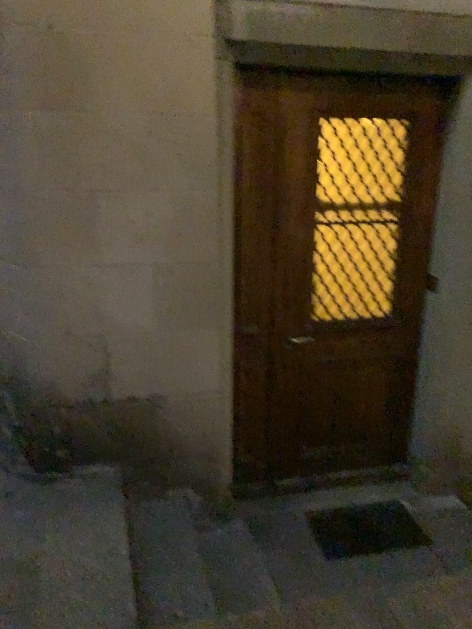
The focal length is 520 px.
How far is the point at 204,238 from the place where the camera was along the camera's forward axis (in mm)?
2277

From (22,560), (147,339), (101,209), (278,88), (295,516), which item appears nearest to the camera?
(22,560)

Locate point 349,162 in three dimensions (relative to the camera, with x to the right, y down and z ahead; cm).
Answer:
(59, -75, 269)

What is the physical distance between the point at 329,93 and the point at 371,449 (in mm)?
1984

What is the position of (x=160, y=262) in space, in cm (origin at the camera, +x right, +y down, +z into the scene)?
(-32, -19, 224)

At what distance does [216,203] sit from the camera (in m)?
2.30

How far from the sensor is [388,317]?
2.90m

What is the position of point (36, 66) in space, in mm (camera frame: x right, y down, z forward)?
(-756, -921, 1999)

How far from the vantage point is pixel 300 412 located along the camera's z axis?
3.00m

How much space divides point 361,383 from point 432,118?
1.45m

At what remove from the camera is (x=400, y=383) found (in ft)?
9.91

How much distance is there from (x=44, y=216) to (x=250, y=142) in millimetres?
1008

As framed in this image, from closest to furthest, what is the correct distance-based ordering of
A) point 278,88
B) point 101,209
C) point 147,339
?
point 101,209 < point 147,339 < point 278,88

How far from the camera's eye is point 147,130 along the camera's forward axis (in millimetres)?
2131

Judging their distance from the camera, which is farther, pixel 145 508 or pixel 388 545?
pixel 388 545

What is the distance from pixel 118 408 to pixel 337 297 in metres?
1.28

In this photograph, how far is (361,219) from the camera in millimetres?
2766

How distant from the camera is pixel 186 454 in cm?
243

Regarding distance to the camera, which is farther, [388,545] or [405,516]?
[405,516]

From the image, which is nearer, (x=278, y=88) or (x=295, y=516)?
(x=278, y=88)

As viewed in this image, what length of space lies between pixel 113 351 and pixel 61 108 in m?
1.01

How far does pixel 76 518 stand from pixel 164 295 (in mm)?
956

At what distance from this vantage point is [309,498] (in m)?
3.01
